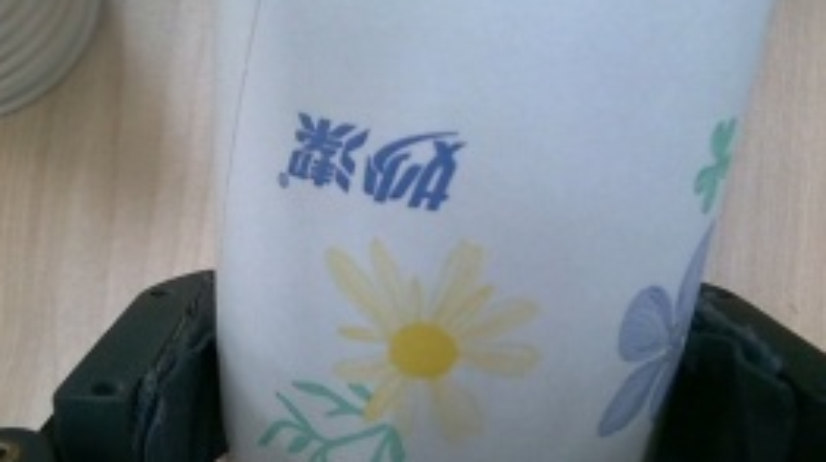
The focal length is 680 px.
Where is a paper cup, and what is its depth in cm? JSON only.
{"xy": [485, 92], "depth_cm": 5.9}
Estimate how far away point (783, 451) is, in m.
0.071
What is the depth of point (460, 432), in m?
0.073
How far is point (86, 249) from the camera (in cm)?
17.5
